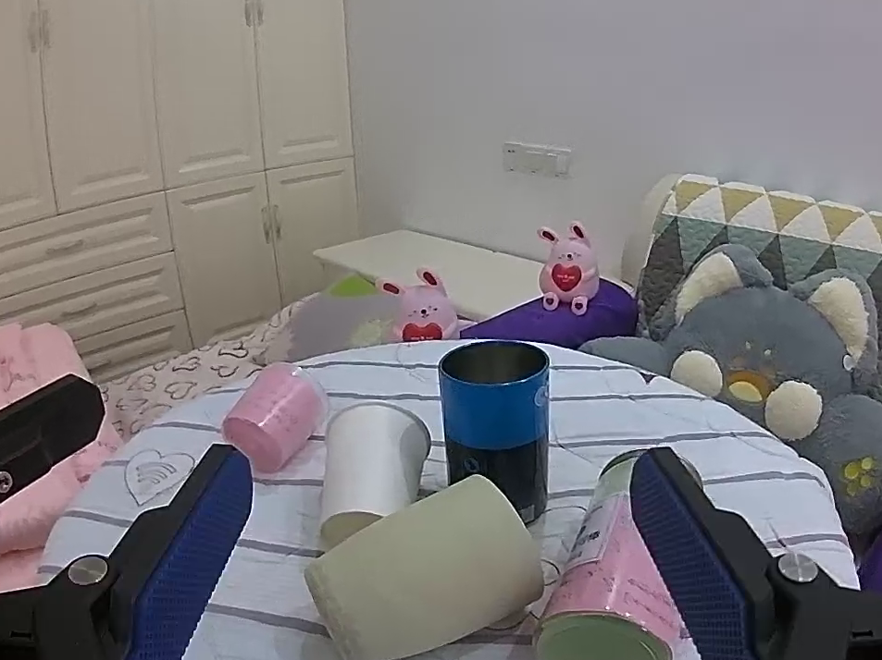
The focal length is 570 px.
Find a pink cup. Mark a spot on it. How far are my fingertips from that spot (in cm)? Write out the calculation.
Where the fingertips would meet: pixel (444, 461), depth: about 12.9 cm
Pink cup: pixel (281, 408), depth: about 40.4 cm
Ahead = object depth - fingertip depth = 40.4 - 12.9 = 27.5 cm
Right of the fingertips: about -11.7 cm
Down from the fingertips: about 4.0 cm
Distance = sqrt(ahead^2 + right^2 + down^2) = sqrt(27.5^2 + (-11.7)^2 + 4.0^2) = 30.2 cm
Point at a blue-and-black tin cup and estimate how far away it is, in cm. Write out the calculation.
Pixel: (492, 387)
Edge pixels: (444, 431), (548, 432)
Apparent size = sqrt((548 - 444)^2 + (432 - 431)^2) = 104 px
True size: about 6.1 cm
Distance = focal length * true size / apparent size = 570 * 6.1 / 104 = 33.4 cm
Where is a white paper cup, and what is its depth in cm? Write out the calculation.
Pixel: (374, 441)
Edge pixels: (325, 473), (420, 481)
Apparent size = sqrt((420 - 325)^2 + (481 - 473)^2) = 95 px
True size: about 5.8 cm
Distance = focal length * true size / apparent size = 570 * 5.8 / 95 = 34.8 cm
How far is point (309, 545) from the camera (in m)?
0.33
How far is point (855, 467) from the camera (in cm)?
61.5
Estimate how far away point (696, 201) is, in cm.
106.4
